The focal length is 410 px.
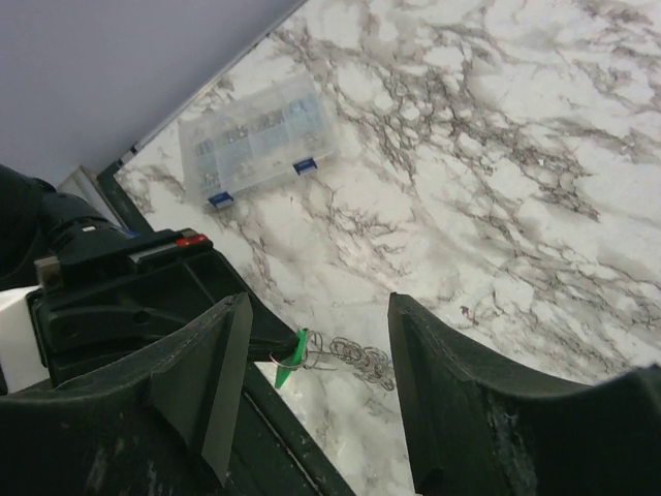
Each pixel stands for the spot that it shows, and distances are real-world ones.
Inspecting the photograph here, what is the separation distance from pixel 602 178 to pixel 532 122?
104mm

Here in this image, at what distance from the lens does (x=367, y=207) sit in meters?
0.500

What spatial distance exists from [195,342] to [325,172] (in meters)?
0.456

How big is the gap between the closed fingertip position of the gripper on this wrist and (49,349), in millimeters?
147

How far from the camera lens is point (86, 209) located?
0.278 metres

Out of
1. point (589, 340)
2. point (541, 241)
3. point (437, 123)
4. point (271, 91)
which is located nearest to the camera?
point (589, 340)

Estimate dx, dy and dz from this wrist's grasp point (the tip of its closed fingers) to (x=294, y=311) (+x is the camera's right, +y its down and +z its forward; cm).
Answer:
(-4.0, 5.2, 32.7)

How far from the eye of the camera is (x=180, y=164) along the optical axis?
0.603 metres

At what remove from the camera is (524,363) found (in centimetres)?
39.7

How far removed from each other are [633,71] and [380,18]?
34.3 cm

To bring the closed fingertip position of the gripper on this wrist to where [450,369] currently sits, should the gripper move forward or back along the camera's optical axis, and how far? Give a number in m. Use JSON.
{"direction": "back", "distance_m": 0.071}

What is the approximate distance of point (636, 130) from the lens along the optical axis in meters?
0.450

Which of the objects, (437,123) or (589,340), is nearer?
(589,340)

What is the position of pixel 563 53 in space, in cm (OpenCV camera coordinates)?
(29.1, -25.1, 50.7)

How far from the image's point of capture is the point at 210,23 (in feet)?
2.105

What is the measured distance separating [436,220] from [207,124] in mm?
340

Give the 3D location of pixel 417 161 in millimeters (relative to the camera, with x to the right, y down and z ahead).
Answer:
(105, -111, 504)

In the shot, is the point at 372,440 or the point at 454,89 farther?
the point at 454,89

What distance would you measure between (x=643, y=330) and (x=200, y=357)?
17.23 inches

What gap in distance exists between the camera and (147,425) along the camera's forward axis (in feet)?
0.225

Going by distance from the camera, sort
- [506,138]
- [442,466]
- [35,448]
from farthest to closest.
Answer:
[506,138] > [442,466] > [35,448]

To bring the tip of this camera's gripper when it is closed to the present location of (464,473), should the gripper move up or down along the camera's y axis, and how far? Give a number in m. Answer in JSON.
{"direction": "down", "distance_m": 0.017}

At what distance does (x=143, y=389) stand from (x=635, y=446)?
0.068 metres

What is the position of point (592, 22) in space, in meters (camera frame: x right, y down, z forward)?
(0.332, -0.293, 0.513)

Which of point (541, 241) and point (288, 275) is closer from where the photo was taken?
point (541, 241)

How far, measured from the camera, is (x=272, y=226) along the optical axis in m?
0.524

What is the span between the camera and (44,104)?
0.563 metres
